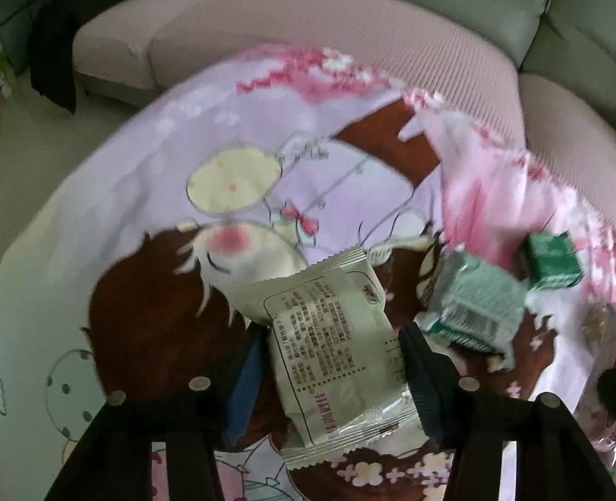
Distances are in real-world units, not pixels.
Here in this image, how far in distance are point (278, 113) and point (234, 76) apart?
9.1 centimetres

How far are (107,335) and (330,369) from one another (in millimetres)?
136

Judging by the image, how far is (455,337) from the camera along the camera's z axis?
15.6cm

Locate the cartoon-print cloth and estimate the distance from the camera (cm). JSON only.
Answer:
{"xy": [143, 165], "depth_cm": 20.1}

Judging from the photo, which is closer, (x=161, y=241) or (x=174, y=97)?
(x=161, y=241)

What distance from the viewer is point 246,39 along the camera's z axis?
0.396 metres

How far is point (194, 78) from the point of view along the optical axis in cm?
26.7

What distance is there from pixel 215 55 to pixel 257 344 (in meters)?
0.525

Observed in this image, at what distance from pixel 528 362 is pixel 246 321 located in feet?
0.644

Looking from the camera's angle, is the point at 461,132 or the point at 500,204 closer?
the point at 500,204

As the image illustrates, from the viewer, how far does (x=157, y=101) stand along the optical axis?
0.245m

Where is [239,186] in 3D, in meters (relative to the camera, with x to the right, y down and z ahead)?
(-0.048, -0.044, 0.194)

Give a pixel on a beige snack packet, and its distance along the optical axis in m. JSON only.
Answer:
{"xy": [336, 346], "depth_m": 0.105}

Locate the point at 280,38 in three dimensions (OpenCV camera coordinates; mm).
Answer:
(-52, -340, 377)

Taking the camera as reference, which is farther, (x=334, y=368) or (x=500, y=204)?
(x=500, y=204)

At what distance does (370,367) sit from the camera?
0.102m

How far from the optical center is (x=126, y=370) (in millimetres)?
134

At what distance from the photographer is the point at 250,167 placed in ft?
0.663

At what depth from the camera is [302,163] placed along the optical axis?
0.206 m
